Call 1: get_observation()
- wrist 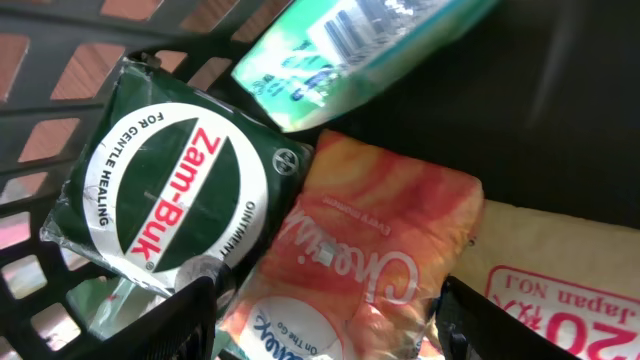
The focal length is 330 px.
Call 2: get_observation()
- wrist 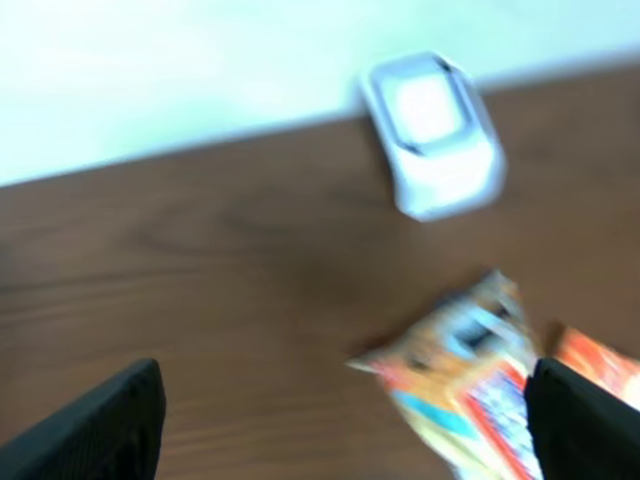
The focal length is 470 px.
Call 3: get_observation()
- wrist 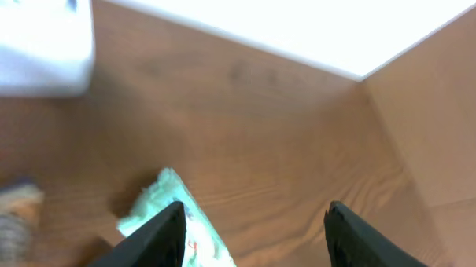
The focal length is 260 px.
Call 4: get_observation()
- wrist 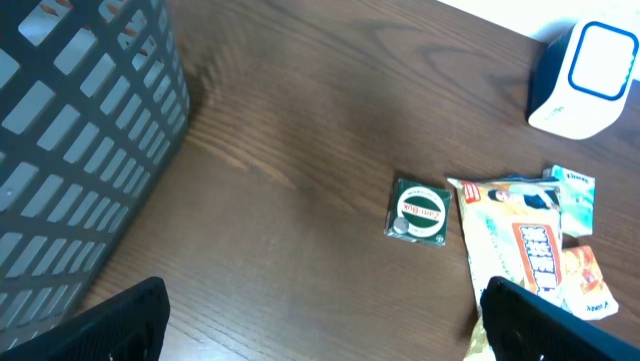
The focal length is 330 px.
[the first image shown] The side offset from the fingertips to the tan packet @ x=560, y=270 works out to 2.8 inches to the right.
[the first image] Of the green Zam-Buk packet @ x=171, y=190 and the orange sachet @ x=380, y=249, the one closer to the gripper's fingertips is the orange sachet.
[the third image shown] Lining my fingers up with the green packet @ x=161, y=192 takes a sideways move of 3.0 inches to the left.
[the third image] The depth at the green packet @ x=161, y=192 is 8.3 inches.
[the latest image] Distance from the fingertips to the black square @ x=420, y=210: 11.2 inches.
